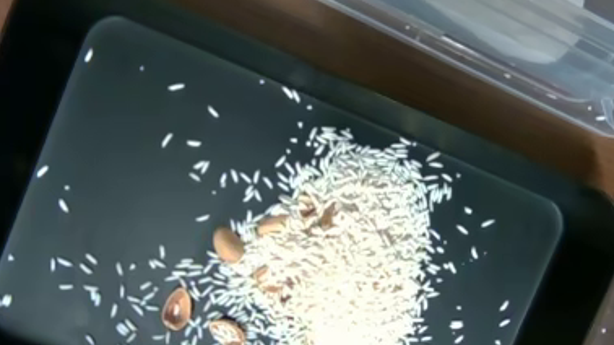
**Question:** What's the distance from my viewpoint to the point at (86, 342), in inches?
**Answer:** 10.4 in

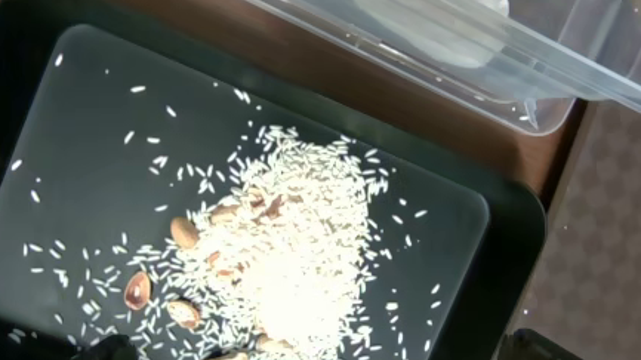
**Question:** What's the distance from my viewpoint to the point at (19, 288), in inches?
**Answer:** 9.7 in

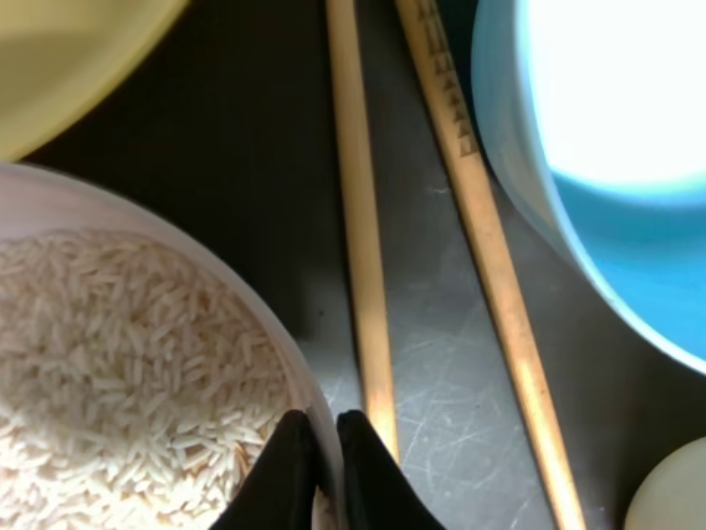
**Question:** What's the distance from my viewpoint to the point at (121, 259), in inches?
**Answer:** 4.0 in

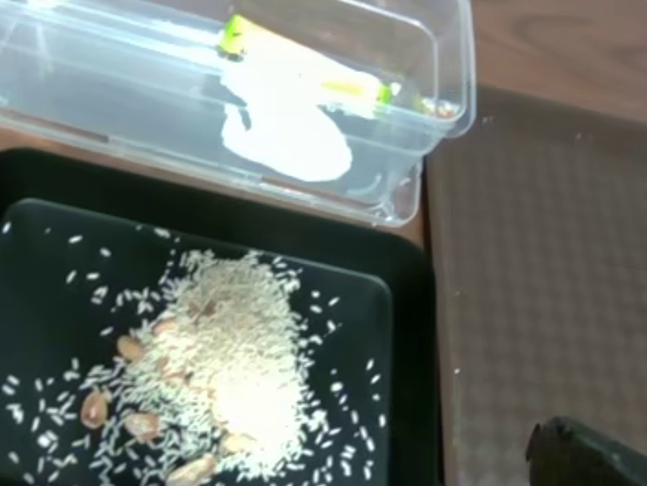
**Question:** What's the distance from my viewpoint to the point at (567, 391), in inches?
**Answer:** 15.8 in

